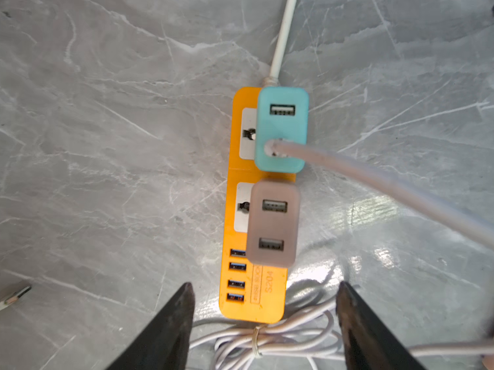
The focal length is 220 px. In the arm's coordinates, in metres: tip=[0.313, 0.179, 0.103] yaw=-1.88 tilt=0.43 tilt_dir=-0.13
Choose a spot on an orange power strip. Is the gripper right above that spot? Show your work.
Orange power strip: pixel (251, 299)
Where the gripper would land: (276, 228)
Error right in the picture: about -0.017 m
Error up in the picture: about -0.042 m
Picture right, in the arm's axes = (cos(yaw), sin(yaw)) = (cos(-1.88), sin(-1.88)) = (-0.304, -0.953)
Picture up, in the arm's axes = (-sin(yaw), cos(yaw)) = (0.953, -0.304)
Move = error right * picture right + error up * picture up = -0.017 * (-0.304, -0.953) + (-0.042) * (0.953, -0.304) = (-0.035, 0.029) m
Goal = tip + move = (0.313, 0.179) + (-0.035, 0.029) = (0.278, 0.208) m
Distance to move = sqrt((-0.035)^2 + 0.029^2) = 0.045 m
Lined up (within 0.02 m)? 0.045 >= 0.02, so no
